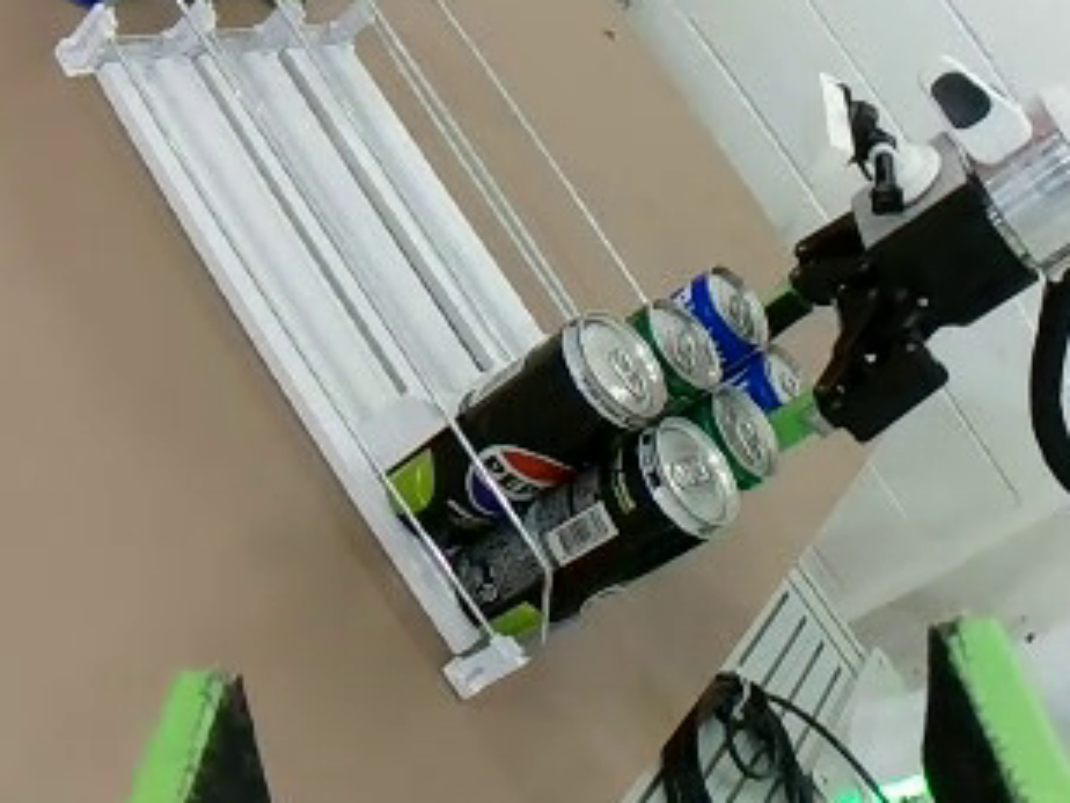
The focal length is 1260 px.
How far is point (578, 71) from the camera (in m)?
1.053
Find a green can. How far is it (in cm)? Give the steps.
Position in the image: (727, 415)
Edges: (712, 393), (770, 476)
Apparent span = √((770 - 712)² + (476 - 393)²) = 101 px
Real span ≈ 4.9 cm
Depth = focal length · real span / apparent span = 1260 · 4.9 / 101 = 61.1 cm
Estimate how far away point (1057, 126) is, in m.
0.586
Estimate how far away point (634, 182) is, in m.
1.012
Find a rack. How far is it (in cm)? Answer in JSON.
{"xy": [349, 217], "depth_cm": 69.0}
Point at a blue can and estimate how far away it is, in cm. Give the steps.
Position in the image: (720, 300)
Edges: (696, 278), (755, 351)
Apparent span = √((755 - 696)² + (351 - 278)²) = 94 px
Real span ≈ 5.0 cm
Depth = focal length · real span / apparent span = 1260 · 5.0 / 94 = 67.0 cm
